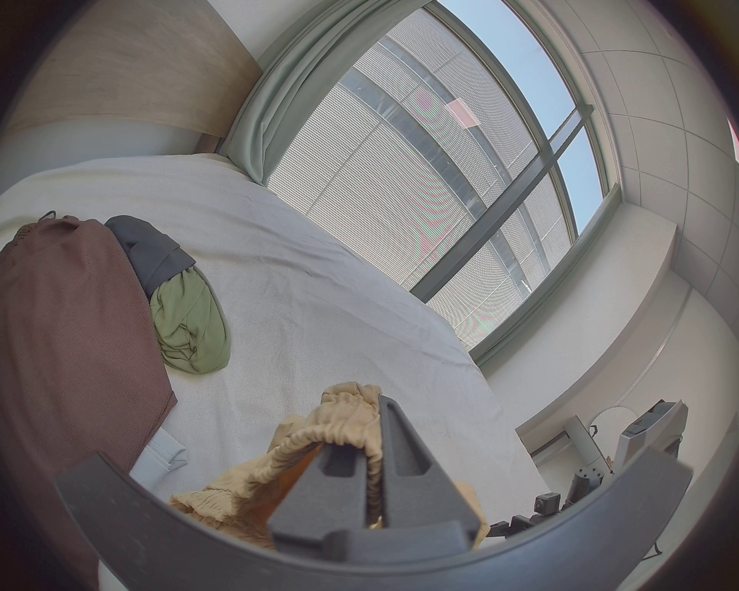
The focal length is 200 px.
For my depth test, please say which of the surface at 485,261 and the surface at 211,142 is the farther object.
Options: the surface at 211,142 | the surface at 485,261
the surface at 485,261
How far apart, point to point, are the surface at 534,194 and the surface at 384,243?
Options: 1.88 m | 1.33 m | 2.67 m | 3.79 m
1.33 m
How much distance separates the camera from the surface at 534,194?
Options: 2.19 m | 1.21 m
1.21 m
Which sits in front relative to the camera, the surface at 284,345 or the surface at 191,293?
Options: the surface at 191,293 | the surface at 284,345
the surface at 191,293
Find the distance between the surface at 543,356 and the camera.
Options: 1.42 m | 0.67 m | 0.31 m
1.42 m
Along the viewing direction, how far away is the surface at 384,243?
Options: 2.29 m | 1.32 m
1.32 m
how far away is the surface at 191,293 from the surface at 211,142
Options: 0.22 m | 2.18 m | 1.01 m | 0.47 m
1.01 m
